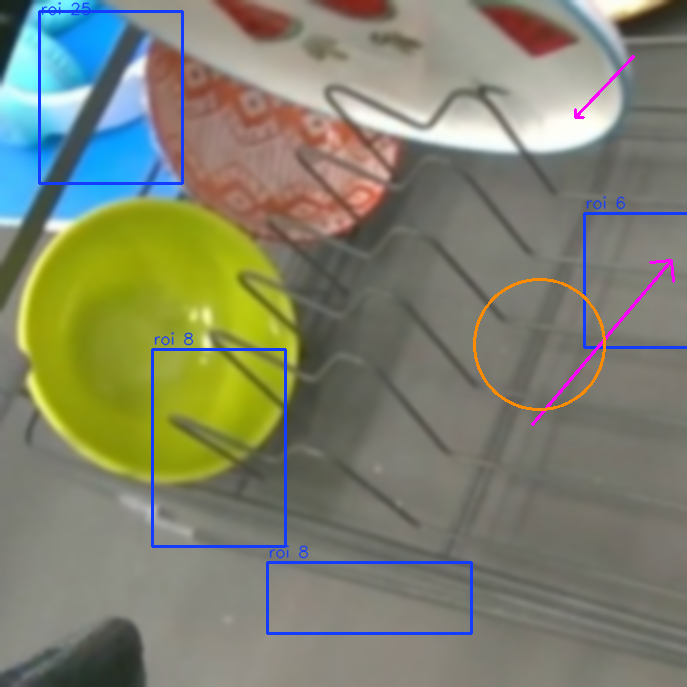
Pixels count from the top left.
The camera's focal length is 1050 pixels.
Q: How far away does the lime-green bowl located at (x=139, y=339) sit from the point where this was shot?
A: 428 mm
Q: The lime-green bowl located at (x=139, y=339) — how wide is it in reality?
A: 110 mm
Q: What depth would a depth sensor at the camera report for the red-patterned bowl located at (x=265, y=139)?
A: 454 mm
